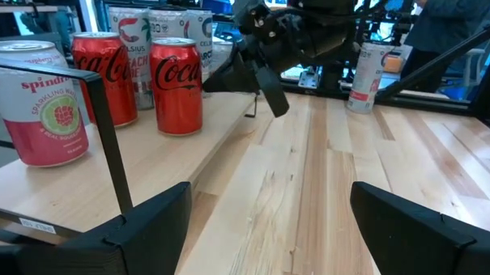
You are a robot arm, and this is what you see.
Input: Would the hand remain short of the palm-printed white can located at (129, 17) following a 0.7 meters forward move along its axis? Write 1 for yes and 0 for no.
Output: 0
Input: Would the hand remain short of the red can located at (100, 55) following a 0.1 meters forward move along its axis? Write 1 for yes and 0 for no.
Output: 1
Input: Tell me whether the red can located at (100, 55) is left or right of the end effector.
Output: Left.
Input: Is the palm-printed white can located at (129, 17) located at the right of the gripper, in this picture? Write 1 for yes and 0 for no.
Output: 0
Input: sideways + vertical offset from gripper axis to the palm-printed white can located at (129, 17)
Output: Left 0.179 meters, up 0.104 meters.
